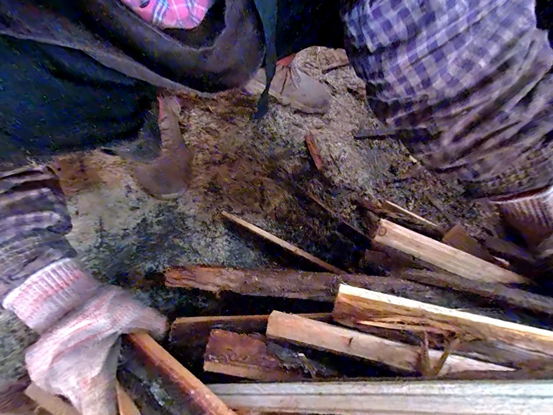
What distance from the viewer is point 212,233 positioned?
369 millimetres

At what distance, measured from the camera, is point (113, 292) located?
0.231 meters

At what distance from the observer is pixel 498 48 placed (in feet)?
0.549

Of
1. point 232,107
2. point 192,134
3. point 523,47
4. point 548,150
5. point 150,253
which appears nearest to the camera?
point 523,47

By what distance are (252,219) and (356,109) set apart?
1.129 feet

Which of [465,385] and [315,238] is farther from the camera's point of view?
[315,238]

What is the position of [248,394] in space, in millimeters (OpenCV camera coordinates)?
(-22, 148, 189)

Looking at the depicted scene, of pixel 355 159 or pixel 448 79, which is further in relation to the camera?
pixel 355 159

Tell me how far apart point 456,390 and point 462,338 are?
6.0cm

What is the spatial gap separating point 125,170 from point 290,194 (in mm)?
274

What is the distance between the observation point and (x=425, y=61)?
174 millimetres

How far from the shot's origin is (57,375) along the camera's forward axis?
0.654 feet

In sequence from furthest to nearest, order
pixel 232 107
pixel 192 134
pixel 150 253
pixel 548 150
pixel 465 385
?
pixel 232 107, pixel 192 134, pixel 150 253, pixel 548 150, pixel 465 385

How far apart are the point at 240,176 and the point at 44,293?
0.911ft

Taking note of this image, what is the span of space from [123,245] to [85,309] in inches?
6.65

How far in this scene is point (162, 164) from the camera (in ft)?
1.330

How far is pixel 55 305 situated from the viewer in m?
0.210

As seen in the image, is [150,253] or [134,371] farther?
[150,253]

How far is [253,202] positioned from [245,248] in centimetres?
7.9

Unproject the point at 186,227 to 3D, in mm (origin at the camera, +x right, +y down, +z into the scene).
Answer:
(-141, 31, 373)

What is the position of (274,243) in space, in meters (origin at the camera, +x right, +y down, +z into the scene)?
(-0.002, 0.053, 0.353)

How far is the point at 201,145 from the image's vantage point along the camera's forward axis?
1.391 feet

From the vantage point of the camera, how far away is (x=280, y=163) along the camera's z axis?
0.433 meters
